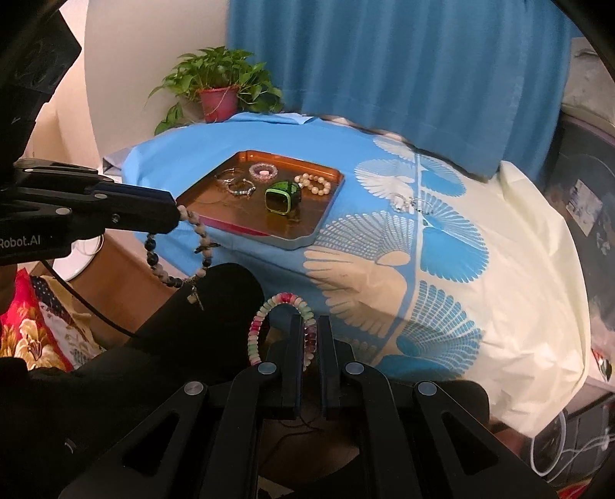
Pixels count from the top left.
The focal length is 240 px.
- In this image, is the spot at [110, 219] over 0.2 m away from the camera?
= No.
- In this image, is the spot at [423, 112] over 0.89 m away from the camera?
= No.
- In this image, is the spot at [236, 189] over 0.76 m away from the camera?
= No.
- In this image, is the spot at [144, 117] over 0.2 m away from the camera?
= Yes.
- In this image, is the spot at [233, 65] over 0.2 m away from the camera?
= Yes.
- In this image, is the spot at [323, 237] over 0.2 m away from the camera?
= Yes.
